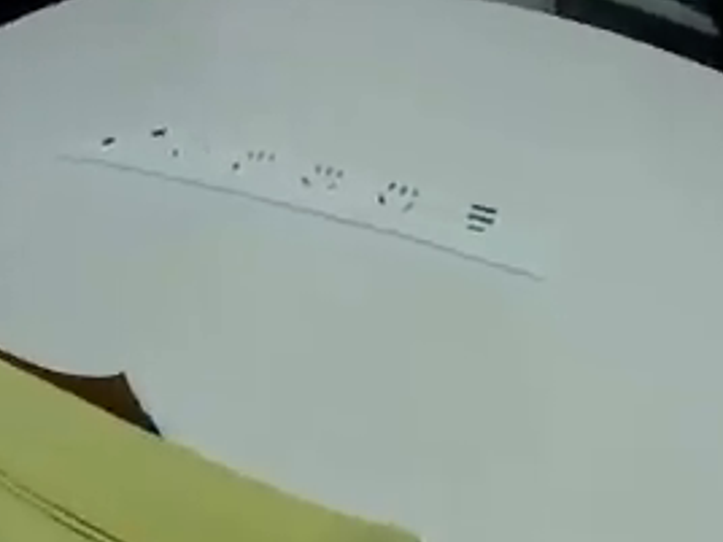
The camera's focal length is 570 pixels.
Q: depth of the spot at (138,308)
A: Approx. 21.7 cm.
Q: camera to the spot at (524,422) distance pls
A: Approx. 18.8 cm.
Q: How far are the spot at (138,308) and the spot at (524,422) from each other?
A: Approx. 15.5 cm.
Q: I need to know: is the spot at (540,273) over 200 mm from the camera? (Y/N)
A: Y.
